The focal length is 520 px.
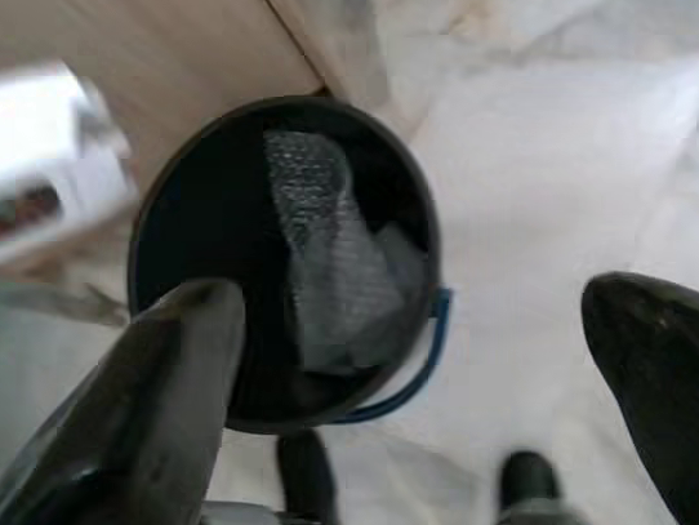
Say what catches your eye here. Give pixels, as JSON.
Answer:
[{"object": "bin", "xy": [280, 263]}]

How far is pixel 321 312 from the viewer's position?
61.6 cm

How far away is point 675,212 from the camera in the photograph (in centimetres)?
59.6

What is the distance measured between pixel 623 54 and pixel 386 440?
56.4 cm

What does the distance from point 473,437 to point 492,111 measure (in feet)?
1.355

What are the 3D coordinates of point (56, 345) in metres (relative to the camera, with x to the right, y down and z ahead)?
(-0.489, 0.138, 0.861)

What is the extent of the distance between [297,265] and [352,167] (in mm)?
147

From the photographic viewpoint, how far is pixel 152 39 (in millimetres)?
494

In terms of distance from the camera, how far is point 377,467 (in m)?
0.643

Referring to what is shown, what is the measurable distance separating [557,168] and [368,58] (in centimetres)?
31.6

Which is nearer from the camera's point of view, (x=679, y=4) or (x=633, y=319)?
(x=633, y=319)

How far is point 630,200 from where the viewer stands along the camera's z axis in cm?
61.3

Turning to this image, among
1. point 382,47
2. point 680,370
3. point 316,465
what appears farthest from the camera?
point 382,47

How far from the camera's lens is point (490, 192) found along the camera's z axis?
663mm

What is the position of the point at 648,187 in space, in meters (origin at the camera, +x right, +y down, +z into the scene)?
(0.351, -0.088, 0.610)

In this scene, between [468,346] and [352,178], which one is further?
[468,346]

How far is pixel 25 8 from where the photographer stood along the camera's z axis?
0.418 meters

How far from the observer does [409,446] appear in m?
0.634
